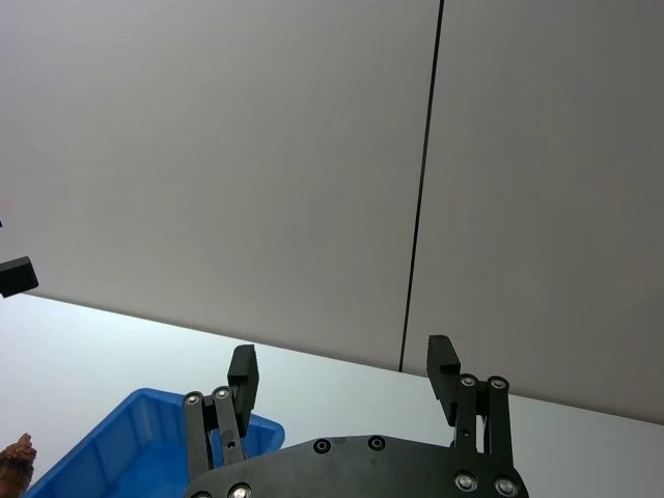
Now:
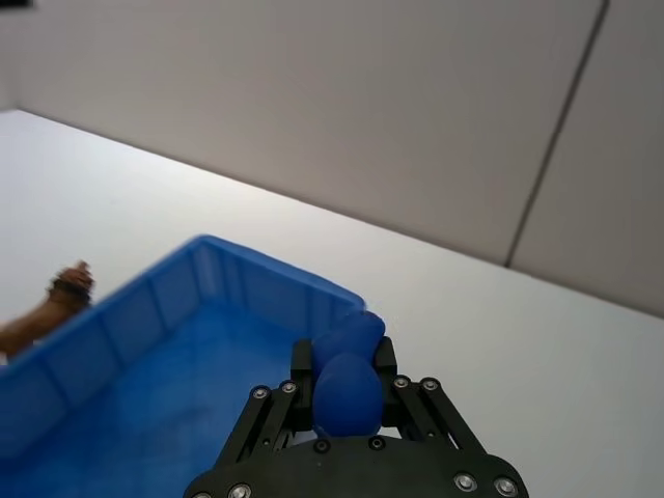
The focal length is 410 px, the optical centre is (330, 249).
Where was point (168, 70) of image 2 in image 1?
[96, 234]
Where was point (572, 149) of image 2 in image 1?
[424, 280]
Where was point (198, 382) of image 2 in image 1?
out of view
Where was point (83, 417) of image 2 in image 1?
out of view
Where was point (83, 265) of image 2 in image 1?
[27, 437]
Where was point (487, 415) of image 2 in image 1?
out of view
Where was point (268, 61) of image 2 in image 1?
[186, 227]
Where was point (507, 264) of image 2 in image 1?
[400, 368]
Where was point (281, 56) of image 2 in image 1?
[198, 223]
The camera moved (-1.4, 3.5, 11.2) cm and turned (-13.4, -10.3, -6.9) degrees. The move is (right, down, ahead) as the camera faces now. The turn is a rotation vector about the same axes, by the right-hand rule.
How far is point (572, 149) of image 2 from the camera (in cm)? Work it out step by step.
Match in image 1: (424, 280)
Lens distortion: small
Without the rotation = (424, 280) rotated by (13.4, 10.3, 6.9) degrees = (508, 199)
Parallax in x = 508 - 572 = -64 px
Pixels from centre = 508 - 330 = 178 px
Depth = (focal length × move right - pixels from centre × move ahead) / parallax = (410 × (-1.4) - 178 × 11.2) / (-64) = (-574 - 1993.6) / (-64) = -2567.6 / (-64) = 40.1 cm
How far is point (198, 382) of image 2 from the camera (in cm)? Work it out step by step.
Match in image 1: out of view, so can't triangulate
Depth by eye ≈ 34.1 cm
